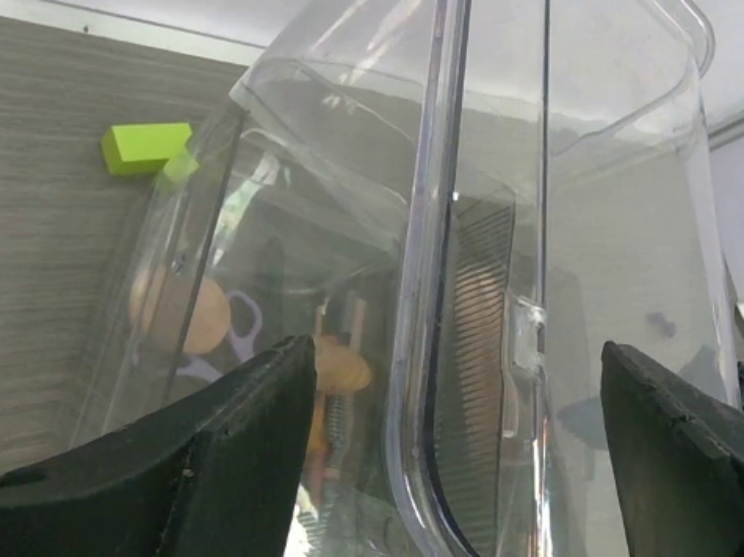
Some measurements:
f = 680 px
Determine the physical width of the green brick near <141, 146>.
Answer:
3.1cm
